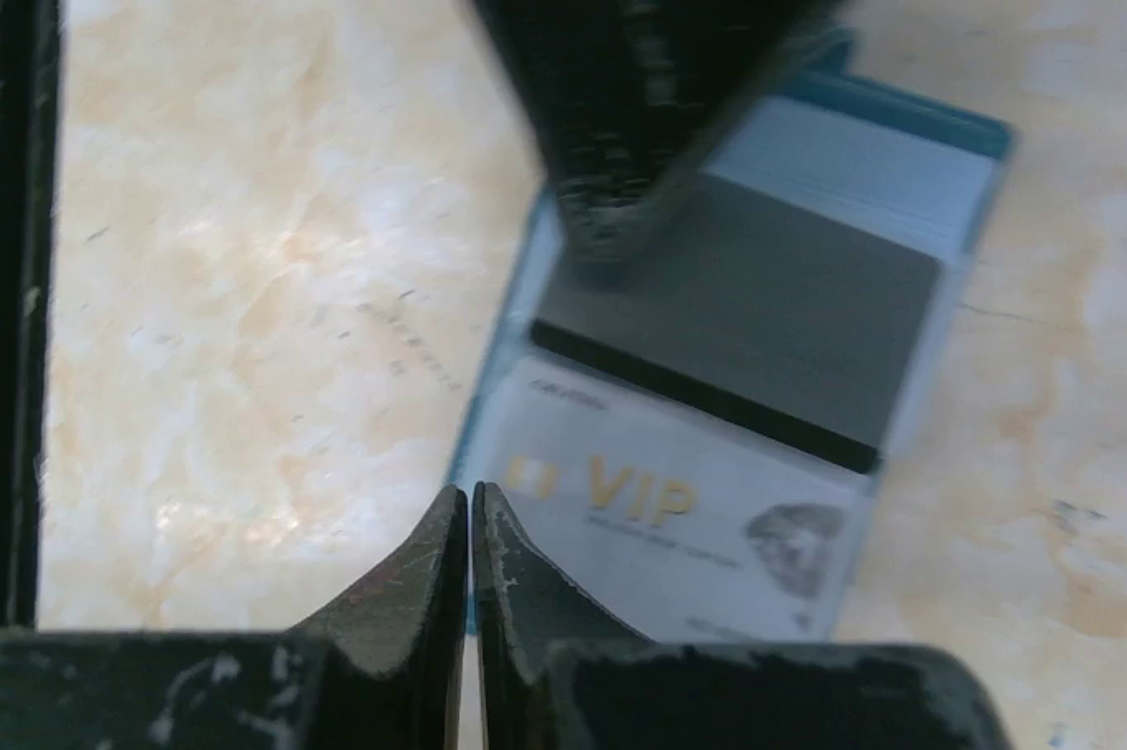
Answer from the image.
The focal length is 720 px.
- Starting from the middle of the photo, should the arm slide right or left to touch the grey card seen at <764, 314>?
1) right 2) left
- 1)
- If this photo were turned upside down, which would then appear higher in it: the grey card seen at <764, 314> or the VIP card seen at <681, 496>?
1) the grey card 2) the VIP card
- 2)
